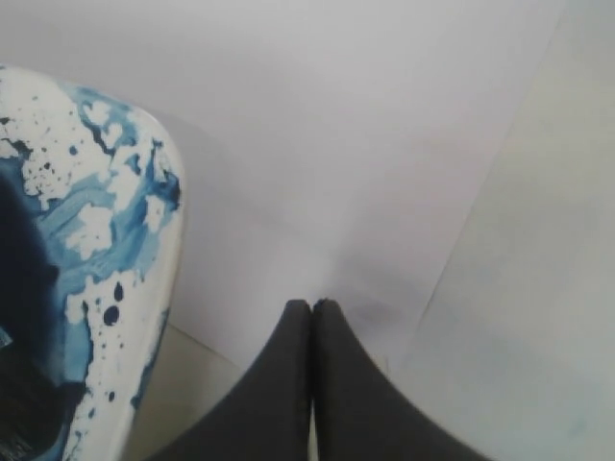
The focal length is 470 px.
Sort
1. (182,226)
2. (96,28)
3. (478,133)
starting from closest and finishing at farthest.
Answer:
1. (182,226)
2. (478,133)
3. (96,28)

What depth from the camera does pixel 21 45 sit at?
0.179 m

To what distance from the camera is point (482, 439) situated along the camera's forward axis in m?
0.122

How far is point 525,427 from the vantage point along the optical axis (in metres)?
0.123

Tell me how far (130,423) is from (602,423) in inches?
4.61

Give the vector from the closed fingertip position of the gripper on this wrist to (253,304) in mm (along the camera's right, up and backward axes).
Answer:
(-17, 4, -17)

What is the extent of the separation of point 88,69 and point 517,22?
16.4 cm

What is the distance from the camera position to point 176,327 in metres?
0.134

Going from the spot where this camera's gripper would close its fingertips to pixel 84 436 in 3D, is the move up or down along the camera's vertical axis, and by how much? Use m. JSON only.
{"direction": "down", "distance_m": 0.020}

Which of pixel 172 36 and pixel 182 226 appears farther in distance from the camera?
pixel 172 36

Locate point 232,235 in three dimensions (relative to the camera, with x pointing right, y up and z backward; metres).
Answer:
(-0.023, -0.008, -0.146)

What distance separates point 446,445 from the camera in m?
0.062

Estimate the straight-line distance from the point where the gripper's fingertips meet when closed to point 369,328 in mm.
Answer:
22

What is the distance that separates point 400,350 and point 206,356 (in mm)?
53

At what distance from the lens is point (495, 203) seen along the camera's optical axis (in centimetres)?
15.2

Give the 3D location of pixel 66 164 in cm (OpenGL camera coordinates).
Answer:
(-6.9, 1.3, -13.8)

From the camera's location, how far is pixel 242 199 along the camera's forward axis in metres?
0.152

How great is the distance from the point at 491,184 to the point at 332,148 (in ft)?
0.175

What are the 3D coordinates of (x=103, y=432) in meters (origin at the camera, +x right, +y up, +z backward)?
(-0.046, -0.050, -0.107)

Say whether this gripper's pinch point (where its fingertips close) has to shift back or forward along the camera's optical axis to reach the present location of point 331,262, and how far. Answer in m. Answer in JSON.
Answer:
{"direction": "forward", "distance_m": 0.023}

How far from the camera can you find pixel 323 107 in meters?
0.169

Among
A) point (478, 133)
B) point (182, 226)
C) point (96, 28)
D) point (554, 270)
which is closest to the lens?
point (182, 226)

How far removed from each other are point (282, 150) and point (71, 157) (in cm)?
6.4

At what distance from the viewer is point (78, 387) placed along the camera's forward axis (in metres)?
0.116

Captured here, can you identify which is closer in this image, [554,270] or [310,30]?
[554,270]

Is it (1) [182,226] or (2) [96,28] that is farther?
(2) [96,28]

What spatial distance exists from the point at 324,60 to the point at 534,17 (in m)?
0.085
